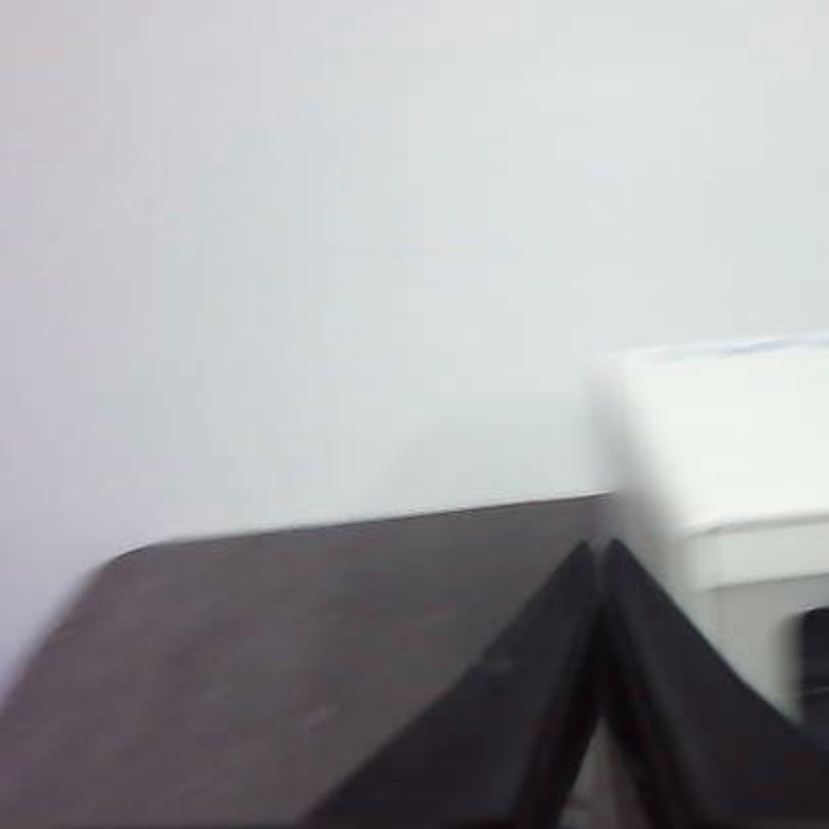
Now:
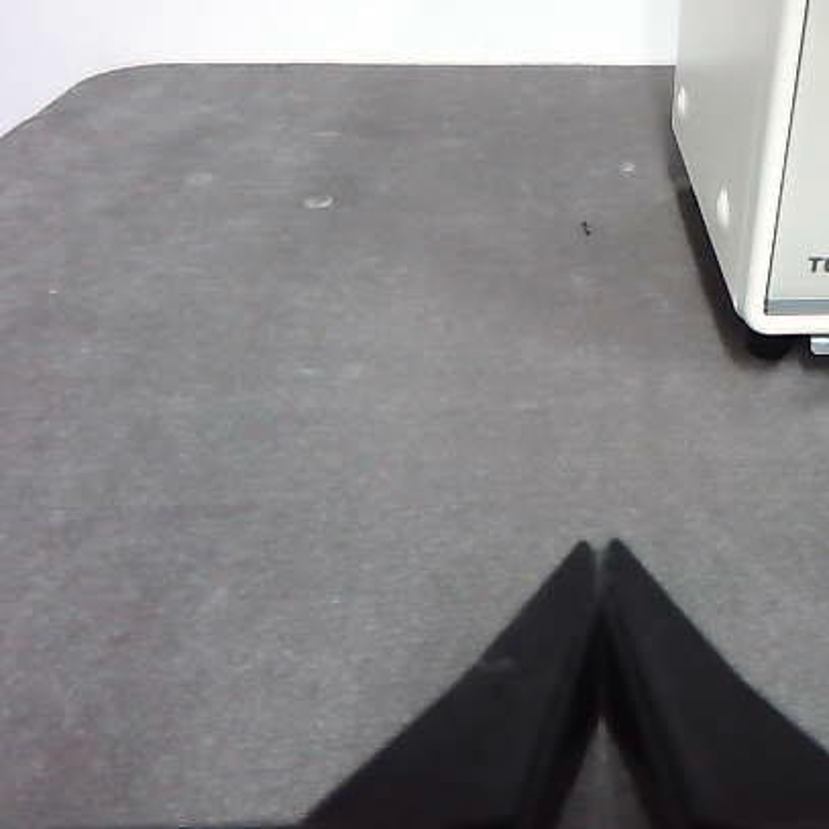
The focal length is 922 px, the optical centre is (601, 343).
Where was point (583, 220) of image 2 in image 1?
hidden
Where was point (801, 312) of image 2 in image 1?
out of view
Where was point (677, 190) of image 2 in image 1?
hidden
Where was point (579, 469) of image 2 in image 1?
out of view
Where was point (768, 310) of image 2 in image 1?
out of view
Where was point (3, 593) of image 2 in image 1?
out of view
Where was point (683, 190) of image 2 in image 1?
hidden
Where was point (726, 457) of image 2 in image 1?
out of view
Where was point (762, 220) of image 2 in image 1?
hidden
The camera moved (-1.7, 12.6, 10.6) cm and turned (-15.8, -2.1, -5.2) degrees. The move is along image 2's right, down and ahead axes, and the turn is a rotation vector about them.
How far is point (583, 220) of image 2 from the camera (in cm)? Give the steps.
Match in image 1: hidden, so can't triangulate
Estimated depth ≈ 48.7 cm
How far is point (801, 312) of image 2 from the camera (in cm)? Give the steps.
Match in image 1: out of view, so can't triangulate
Estimated depth ≈ 34.6 cm
